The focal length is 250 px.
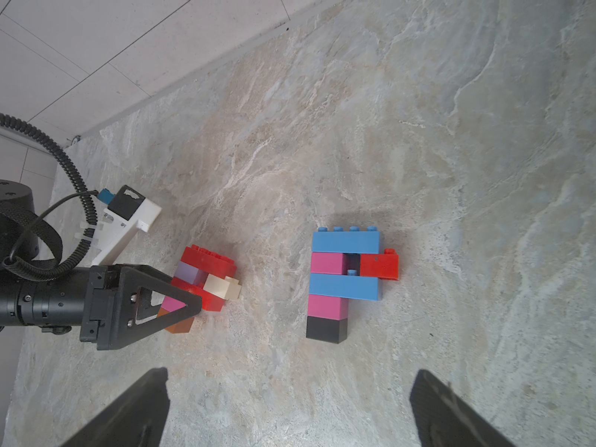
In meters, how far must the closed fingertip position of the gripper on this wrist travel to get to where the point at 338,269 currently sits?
0.150

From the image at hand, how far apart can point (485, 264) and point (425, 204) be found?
0.068m

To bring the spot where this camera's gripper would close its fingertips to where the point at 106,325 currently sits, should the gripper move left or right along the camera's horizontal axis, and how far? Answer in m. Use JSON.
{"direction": "left", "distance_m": 0.178}

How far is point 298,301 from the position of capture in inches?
10.97

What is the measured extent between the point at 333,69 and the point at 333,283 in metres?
0.251

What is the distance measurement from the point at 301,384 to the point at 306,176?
21.8 centimetres

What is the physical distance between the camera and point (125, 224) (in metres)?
0.280

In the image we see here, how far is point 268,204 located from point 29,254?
245 millimetres

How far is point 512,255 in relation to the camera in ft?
0.691

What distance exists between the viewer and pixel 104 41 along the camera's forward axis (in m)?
0.439

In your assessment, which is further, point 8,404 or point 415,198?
point 8,404

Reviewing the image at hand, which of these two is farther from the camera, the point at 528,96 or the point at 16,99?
the point at 16,99

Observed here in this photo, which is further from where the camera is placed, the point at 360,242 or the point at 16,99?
the point at 16,99

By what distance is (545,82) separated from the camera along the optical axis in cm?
22.9

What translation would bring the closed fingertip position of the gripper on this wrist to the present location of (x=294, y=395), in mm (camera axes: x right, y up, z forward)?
(0, -114, 165)

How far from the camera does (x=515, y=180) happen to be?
22.2 centimetres

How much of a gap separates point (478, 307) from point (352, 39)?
31.0 cm

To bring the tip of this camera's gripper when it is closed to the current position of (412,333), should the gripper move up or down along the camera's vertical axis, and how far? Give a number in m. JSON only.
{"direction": "down", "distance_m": 0.038}

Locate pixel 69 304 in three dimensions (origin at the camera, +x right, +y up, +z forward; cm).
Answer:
(-22.8, -7.6, 23.6)

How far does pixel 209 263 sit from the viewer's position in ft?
0.968

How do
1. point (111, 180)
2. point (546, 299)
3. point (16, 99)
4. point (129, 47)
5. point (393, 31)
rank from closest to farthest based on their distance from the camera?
point (546, 299), point (393, 31), point (129, 47), point (111, 180), point (16, 99)

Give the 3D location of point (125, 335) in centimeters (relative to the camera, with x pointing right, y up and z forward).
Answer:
(-16.8, -10.2, 23.2)

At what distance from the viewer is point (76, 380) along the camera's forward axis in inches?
16.68

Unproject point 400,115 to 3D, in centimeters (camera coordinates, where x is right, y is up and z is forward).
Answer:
(10.8, 10.6, 27.7)

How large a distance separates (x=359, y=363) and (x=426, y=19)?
1.129 ft

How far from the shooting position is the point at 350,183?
0.284m

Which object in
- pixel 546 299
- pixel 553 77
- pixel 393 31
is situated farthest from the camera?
pixel 393 31
